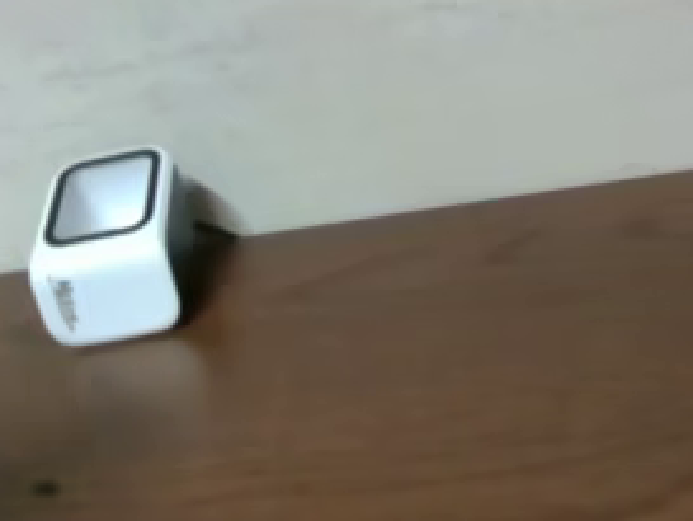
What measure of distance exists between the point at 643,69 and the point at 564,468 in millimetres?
323

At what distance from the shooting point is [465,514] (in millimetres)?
329

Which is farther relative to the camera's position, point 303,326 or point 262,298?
point 262,298

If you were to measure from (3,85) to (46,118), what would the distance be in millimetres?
35

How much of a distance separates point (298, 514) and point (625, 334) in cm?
19.3

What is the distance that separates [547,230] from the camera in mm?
544

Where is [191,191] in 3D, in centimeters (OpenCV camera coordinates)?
(-11.4, -5.0, 63.4)

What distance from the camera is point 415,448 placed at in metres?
0.373

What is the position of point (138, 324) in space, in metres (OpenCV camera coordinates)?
(-0.128, 0.041, 0.524)

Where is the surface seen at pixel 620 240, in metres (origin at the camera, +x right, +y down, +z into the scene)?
(0.173, -0.013, 0.510)

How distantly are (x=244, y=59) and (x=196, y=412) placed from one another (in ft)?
0.857

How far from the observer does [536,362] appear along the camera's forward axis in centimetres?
41.2

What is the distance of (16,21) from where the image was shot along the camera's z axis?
1.944 feet

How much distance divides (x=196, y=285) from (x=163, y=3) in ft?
0.620

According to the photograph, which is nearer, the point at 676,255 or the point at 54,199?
the point at 676,255

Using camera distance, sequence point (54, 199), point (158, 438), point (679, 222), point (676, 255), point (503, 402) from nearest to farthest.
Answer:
point (503, 402) → point (158, 438) → point (676, 255) → point (679, 222) → point (54, 199)

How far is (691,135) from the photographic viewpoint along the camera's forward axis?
1.868ft

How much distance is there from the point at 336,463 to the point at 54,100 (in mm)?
374

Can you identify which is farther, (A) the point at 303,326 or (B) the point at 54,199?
(B) the point at 54,199

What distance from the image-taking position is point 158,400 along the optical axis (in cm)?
46.0

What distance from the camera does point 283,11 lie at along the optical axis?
56.7 centimetres

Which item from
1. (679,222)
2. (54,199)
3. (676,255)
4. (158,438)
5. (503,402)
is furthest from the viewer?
(54,199)

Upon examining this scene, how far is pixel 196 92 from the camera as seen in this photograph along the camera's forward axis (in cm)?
59.9
